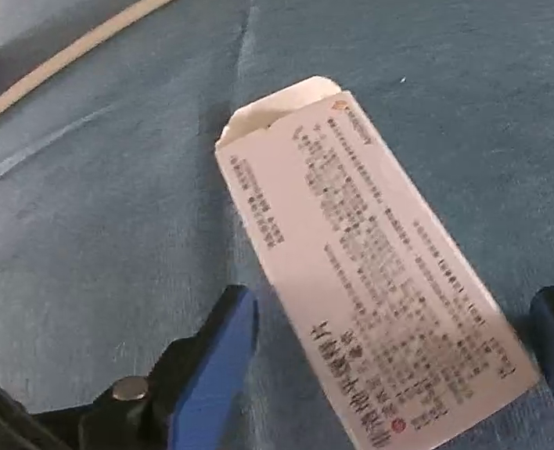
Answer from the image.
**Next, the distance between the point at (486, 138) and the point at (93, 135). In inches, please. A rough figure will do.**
That's roughly 6 inches.

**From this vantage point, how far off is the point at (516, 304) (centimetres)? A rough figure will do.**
About 12 centimetres.

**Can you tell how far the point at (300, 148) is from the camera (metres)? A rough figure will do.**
Maybe 0.16 metres.

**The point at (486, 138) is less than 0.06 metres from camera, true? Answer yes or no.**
No.

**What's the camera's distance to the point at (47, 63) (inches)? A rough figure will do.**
The depth is 9 inches.

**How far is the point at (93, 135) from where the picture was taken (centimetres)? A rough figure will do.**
The point at (93, 135) sits about 20 centimetres away.

